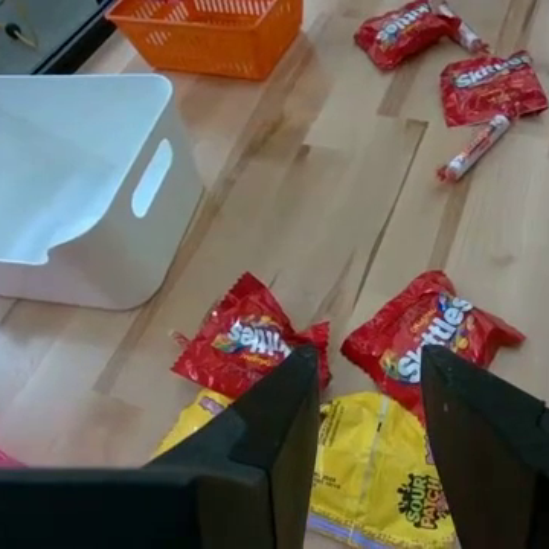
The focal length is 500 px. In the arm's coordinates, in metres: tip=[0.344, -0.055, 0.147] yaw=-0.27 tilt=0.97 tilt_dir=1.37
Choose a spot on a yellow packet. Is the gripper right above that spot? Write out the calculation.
Yellow packet: at (371, 456)
Going straight down, the gripper lands at: (381, 502)
Error right in the picture ~ -0.003 m
Error up in the picture ~ 0.020 m
Picture right, in the arm's axes = (cos(yaw), sin(yaw)) = (cos(-0.27), sin(-0.27)) = (0.964, -0.267)
Picture up, in the arm's axes = (-sin(yaw), cos(yaw)) = (0.267, 0.964)
Move = error right * picture right + error up * picture up = -0.003 * (0.964, -0.267) + 0.020 * (0.267, 0.964) = (0.002, 0.020) m
Target = tip + move = (0.344, -0.055) + (0.002, 0.020) = (0.346, -0.035) m
Distance to move = sqrt(0.002**2 + 0.020**2) = 0.02010 m
Lined up (within 0.02 m)? 0.02010 >= 0.02, so no
